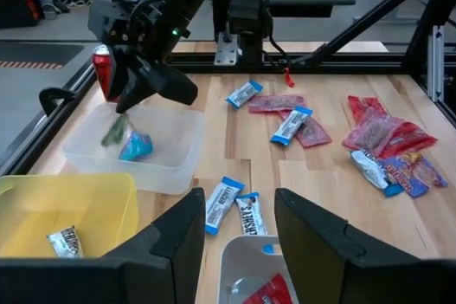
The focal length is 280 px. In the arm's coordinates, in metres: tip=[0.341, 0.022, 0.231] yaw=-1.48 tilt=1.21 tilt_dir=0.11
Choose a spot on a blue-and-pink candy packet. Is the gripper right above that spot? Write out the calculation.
Blue-and-pink candy packet: pixel (134, 145)
Spot straight below the gripper: below the image
Error right in the image: about -0.148 m
Error up in the image: about 0.273 m
Image right, in the arm's axes = (cos(yaw), sin(yaw)) = (cos(-1.48), sin(-1.48)) = (0.091, -0.996)
Image up, in the arm's axes = (-sin(yaw), cos(yaw)) = (0.996, 0.091)
Move = error right * image right + error up * image up = -0.148 * (0.091, -0.996) + 0.273 * (0.996, 0.091) = (0.258, 0.172) m
Goal = tip + move = (0.341, 0.022) + (0.258, 0.172) = (0.599, 0.194) m
Distance to move = sqrt(0.258^2 + 0.172^2) = 0.310 m
Lined up (within 0.02 m)? 0.310 >= 0.02, so no
